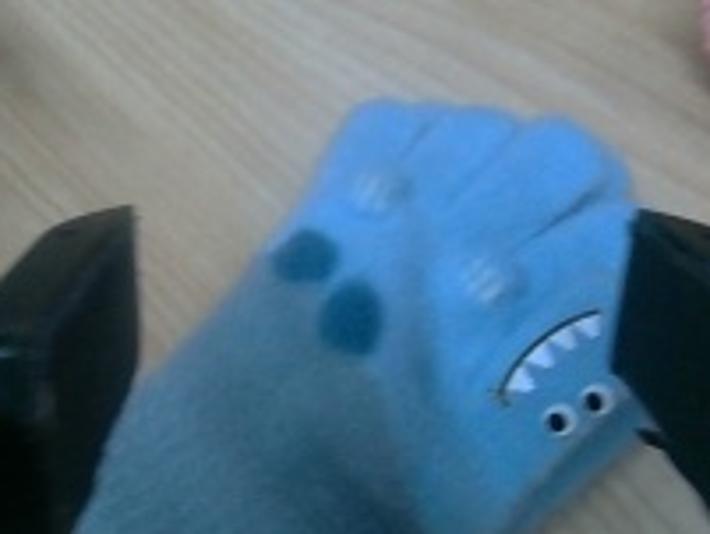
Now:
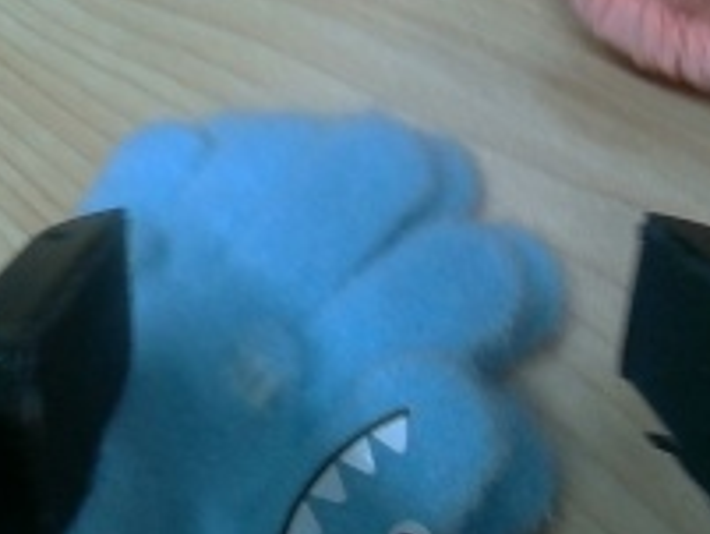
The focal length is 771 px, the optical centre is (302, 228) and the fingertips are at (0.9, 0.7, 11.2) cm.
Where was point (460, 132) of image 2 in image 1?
[615, 143]
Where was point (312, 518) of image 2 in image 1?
[526, 376]
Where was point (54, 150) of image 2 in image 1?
[275, 111]
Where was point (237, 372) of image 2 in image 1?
[471, 278]
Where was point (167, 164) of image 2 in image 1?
[393, 132]
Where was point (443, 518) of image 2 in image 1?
[619, 386]
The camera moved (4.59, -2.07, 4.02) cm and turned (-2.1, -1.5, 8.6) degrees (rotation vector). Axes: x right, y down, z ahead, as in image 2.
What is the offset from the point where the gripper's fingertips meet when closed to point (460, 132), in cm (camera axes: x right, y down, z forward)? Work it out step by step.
Same point in image 1: (615, 143)
Lens distortion: small
Corrected for the turn = (615, 143) rotated by (2.1, 1.5, -8.6) degrees = (622, 65)
Shift in x = 622 - 460 = 162 px
Pixels from centre = 622 - 302 = 320 px
Depth = (focal length × move right - pixels from centre × move ahead) / shift = (771 × 4.59 - 320 × 4.02) / 162 = (3538.89 - 1286.4) / 162 = 2252.49 / 162 = 13.9 cm
Right of the camera = (x - centre x) × depth / focal length = (460 - 302) × 13.9 / 771 = 2.8 cm
Down from the camera = (y - centre y) × depth / focal length = (132 - 228) × 13.9 / 771 = -1.7 cm
From the fingertips = (right, down, depth) - fingertips = (2.8, -1.7, 13.9) - (0.9, 0.7, 11.2) = (1.9, -2.4, 2.7) cm
Between the fingers? no
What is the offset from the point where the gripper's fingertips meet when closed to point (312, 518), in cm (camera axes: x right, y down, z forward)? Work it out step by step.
Same point in image 1: (526, 376)
Lens distortion: small
Corrected for the turn = (526, 376) rotated by (2.1, 1.5, -8.6) degrees = (564, 311)
Shift in x = 564 - 312 = 252 px
Pixels from centre = 564 - 302 = 262 px
Depth = (focal length × move right - pixels from centre × move ahead) / shift = (771 × 4.59 - 262 × 4.02) / 252 = (3538.89 - 1053.24) / 252 = 2485.65 / 252 = 9.9 cm
Right of the camera = (x - centre x) × depth / focal length = (312 - 302) × 9.9 / 771 = 0.1 cm
Down from the camera = (y - centre y) × depth / focal length = (518 - 228) × 9.9 / 771 = 3.7 cm
From the fingertips = (right, down, depth) - fingertips = (0.1, 3.7, 9.9) - (0.9, 0.7, 11.2) = (-0.8, 3.0, -1.3) cm
Between the fingers? no
